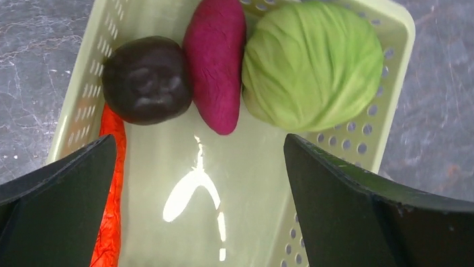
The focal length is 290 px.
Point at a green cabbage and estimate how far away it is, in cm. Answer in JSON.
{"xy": [313, 61], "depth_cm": 17.6}
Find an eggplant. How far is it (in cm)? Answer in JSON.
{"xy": [146, 78], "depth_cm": 18.9}
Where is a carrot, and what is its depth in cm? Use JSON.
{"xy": [107, 246], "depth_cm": 20.9}
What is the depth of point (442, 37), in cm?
31.5
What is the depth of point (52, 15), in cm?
22.5
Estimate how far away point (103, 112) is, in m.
0.224
